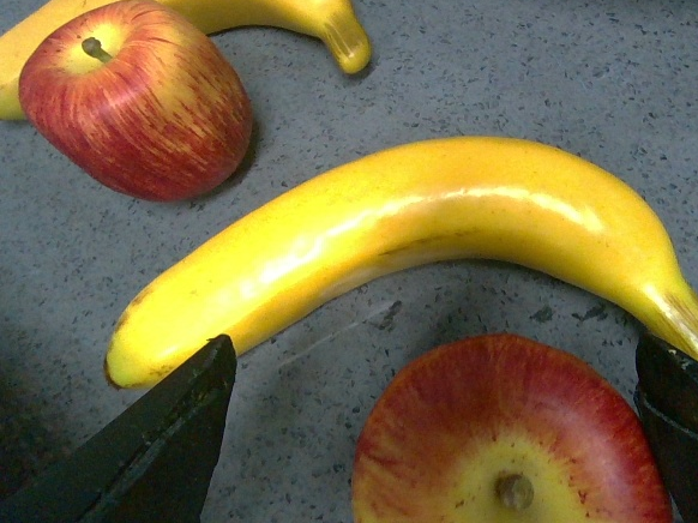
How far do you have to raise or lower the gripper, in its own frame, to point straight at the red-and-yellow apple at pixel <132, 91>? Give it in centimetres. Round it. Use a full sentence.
The gripper's vertical error to the red-and-yellow apple at pixel <132, 91>, expressed in its own frame, is 4 centimetres up.
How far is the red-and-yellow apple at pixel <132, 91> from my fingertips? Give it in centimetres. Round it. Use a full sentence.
The Euclidean distance from the gripper fingertips to the red-and-yellow apple at pixel <132, 91> is 12 centimetres.
